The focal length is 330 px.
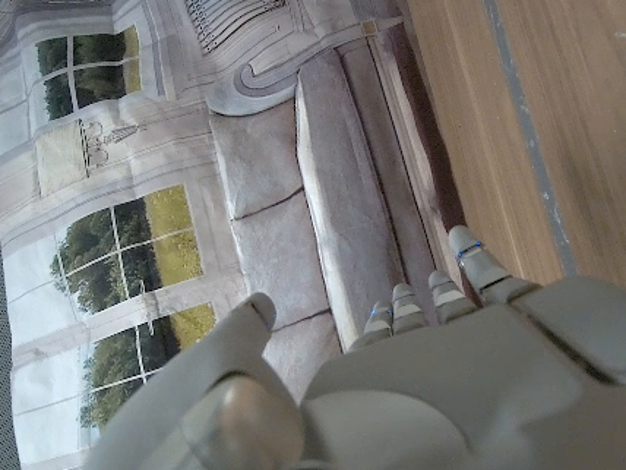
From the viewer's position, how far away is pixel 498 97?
27.4 cm

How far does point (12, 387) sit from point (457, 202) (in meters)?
0.84

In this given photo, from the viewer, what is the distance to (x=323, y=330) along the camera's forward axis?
47.8cm

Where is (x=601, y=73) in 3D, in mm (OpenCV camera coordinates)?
(145, -74, 149)

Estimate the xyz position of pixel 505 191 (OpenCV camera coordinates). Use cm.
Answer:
(19.0, -4.0, 30.2)

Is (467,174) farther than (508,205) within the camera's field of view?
Yes

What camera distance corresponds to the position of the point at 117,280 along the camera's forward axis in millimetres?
584

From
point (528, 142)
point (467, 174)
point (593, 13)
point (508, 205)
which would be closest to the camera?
point (593, 13)

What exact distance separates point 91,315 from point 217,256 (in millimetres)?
238

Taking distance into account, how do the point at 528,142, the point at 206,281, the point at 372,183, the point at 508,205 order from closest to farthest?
the point at 528,142 → the point at 508,205 → the point at 372,183 → the point at 206,281

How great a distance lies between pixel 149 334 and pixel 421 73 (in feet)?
1.93

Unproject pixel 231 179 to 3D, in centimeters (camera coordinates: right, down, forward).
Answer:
(-13.9, -8.9, 59.9)

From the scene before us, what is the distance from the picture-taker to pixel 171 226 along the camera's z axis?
587 millimetres

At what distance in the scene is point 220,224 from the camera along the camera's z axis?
1.925 feet

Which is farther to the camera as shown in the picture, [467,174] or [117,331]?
[117,331]

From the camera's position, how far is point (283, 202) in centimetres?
56.2

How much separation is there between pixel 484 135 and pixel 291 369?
386 mm

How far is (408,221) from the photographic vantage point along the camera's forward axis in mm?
486

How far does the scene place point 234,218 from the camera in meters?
0.58

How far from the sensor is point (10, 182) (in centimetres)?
69.8

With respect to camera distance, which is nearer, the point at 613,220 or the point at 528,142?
the point at 613,220

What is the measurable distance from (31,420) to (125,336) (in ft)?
0.76

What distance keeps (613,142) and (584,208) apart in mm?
47
